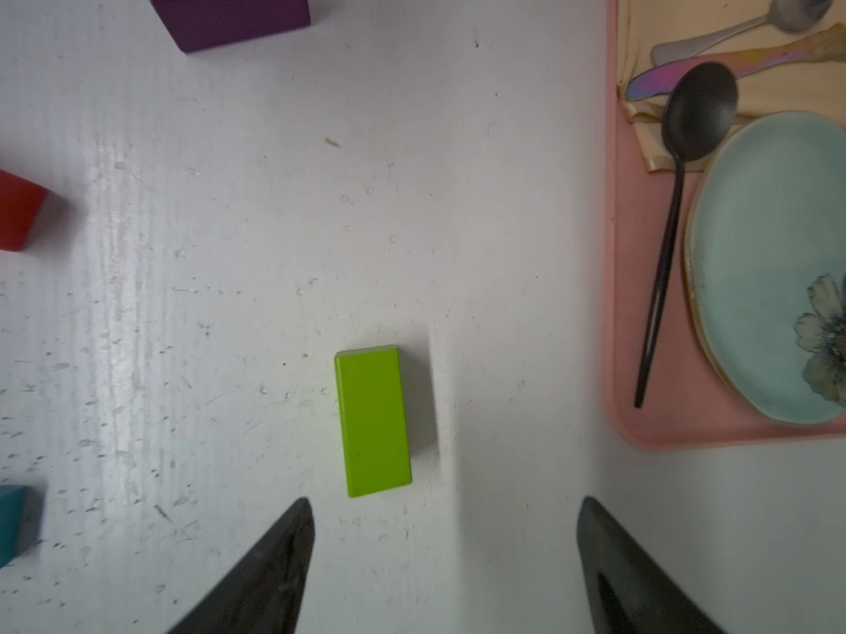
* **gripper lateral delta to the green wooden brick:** 3.5 centimeters to the left.
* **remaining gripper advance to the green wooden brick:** 6.3 centimeters.
